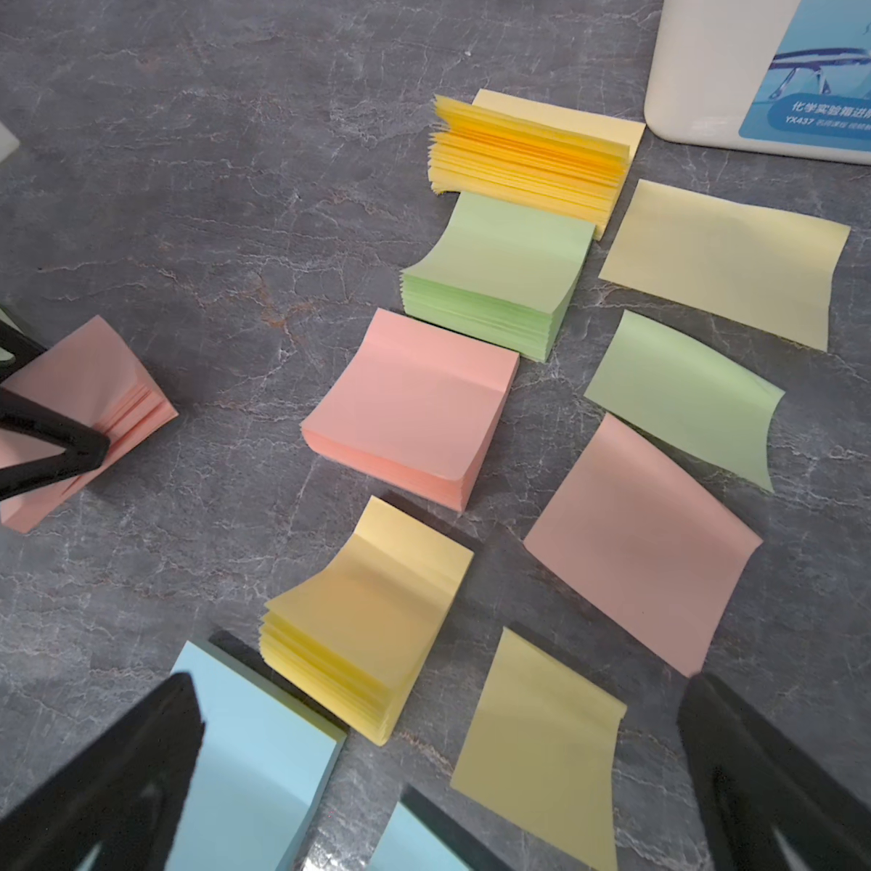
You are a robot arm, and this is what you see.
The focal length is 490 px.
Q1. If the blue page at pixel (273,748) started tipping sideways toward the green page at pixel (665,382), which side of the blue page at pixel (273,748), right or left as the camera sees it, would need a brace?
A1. right

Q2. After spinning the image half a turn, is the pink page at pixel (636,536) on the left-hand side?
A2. yes

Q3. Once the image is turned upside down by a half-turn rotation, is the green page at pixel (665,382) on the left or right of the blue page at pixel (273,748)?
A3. left

